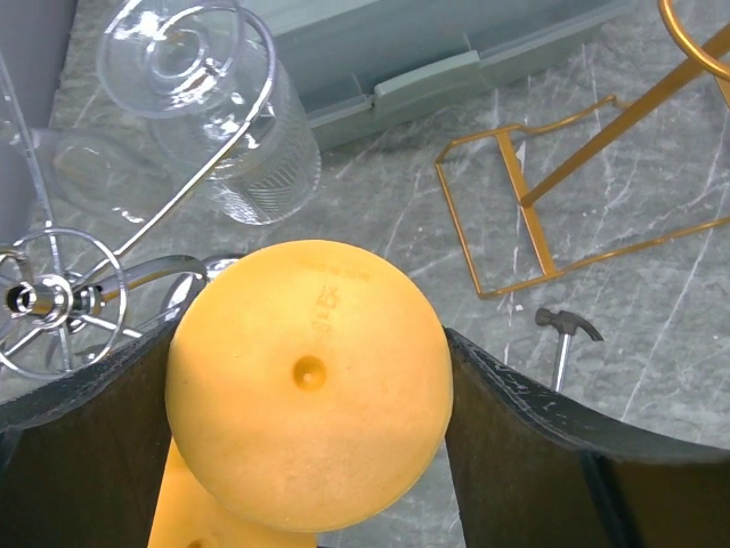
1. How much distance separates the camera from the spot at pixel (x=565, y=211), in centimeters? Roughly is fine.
Depth: 53 cm.
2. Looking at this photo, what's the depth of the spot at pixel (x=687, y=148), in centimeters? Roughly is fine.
Around 55 cm.
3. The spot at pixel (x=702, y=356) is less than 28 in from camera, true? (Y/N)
Y
